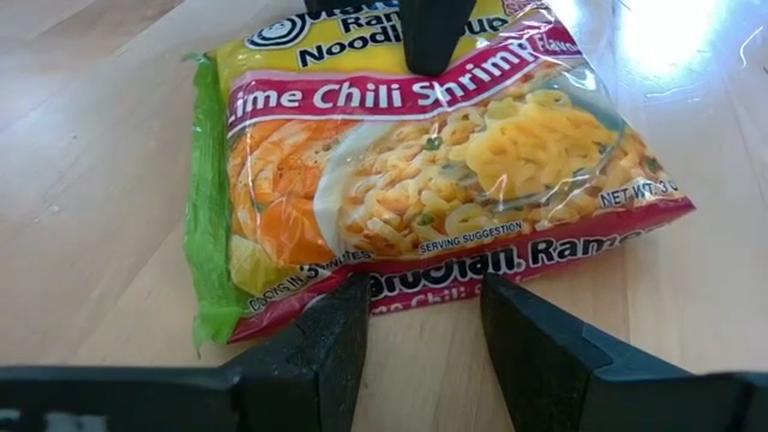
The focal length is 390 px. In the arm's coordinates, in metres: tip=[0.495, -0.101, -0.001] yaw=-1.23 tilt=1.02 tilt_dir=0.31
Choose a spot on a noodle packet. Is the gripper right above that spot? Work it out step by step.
Noodle packet: at (427, 181)
Going straight down, the gripper lands at: (423, 287)
Offset right in the picture ≈ -0.002 m
Offset up in the picture ≈ 0.013 m
Picture right, in the arm's axes = (cos(yaw), sin(yaw)) = (cos(-1.23), sin(-1.23)) = (0.334, -0.942)
Picture up, in the arm's axes = (-sin(yaw), cos(yaw)) = (0.942, 0.334)
Move = offset right * picture right + offset up * picture up = -0.002 * (0.334, -0.942) + 0.013 * (0.942, 0.334) = (0.012, 0.006) m
Goal = tip + move = (0.495, -0.101) + (0.012, 0.006) = (0.507, -0.095) m
Distance to move = sqrt(0.012^2 + 0.006^2) = 0.013 m
Lined up (within 0.02 m)? 0.013 < 0.02, so yes
